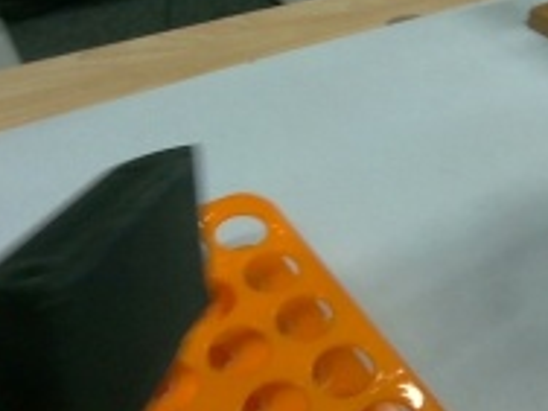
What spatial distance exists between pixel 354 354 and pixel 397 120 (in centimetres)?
19.6

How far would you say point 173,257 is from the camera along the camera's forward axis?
9.1cm

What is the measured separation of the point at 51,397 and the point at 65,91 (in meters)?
0.38

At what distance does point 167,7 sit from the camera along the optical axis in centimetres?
182.1

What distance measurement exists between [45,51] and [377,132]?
147.1 centimetres

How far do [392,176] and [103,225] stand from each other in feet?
0.85

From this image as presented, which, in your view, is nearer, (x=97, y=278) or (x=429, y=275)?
(x=97, y=278)

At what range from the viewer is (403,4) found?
520 millimetres

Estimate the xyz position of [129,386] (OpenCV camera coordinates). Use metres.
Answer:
(-0.017, 0.022, 0.083)

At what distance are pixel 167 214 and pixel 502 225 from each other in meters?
0.24

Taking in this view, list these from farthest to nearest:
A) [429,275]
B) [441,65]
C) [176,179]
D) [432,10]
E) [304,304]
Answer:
1. [432,10]
2. [441,65]
3. [429,275]
4. [304,304]
5. [176,179]

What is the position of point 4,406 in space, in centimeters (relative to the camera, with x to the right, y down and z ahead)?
(-2.7, 2.1, 7.5)

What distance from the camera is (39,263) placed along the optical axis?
0.07 metres

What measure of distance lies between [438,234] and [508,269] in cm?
3.7

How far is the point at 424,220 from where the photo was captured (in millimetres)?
303

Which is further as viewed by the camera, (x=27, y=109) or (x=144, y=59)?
(x=144, y=59)

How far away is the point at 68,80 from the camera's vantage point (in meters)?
0.44

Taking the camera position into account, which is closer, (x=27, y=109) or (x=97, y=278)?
(x=97, y=278)

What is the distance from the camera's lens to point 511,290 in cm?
26.8

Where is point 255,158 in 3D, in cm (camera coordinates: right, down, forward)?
(-0.8, -2.5, 34.2)

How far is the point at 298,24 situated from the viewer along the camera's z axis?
1.617 ft

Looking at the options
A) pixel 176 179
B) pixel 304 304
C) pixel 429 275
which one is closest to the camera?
pixel 176 179

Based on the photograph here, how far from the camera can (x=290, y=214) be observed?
0.31 meters
